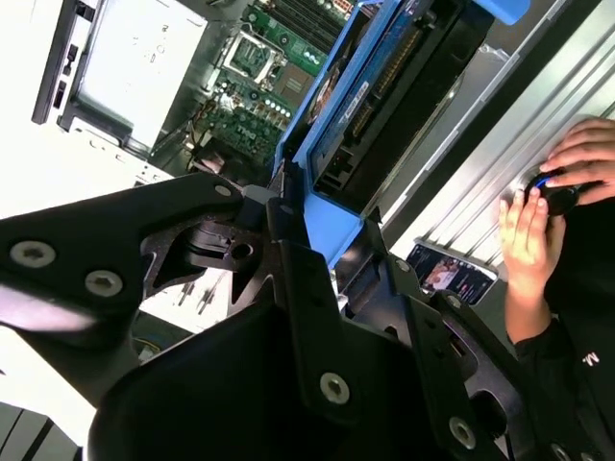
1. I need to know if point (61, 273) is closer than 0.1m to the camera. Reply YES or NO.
YES
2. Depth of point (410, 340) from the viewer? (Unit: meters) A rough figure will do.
0.09m
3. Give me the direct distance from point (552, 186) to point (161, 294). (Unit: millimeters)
621mm
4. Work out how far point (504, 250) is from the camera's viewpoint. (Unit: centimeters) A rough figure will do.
58cm
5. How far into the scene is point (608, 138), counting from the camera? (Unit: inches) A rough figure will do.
19in
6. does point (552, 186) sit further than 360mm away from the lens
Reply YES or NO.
YES
